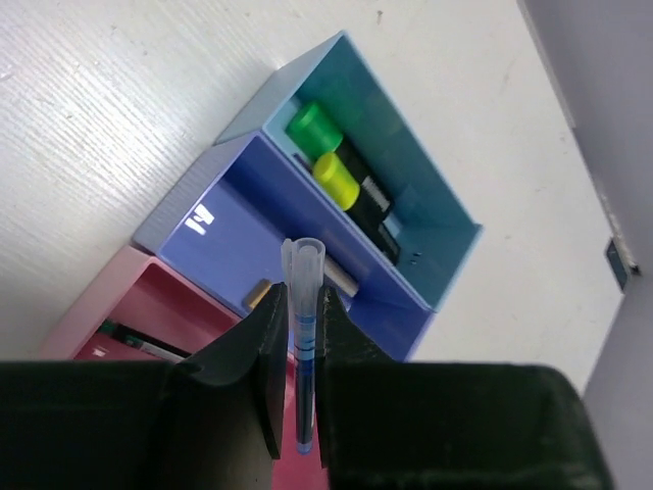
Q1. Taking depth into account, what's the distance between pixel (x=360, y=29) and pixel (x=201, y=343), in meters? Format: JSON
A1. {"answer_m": 0.254}

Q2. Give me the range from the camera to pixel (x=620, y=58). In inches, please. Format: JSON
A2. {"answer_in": 16.7}

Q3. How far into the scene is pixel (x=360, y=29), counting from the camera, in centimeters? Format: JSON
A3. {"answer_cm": 30.0}

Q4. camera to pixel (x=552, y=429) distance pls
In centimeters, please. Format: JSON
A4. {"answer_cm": 3.1}

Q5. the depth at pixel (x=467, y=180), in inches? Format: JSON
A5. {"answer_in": 15.2}

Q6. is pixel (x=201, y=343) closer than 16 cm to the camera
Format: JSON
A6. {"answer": false}

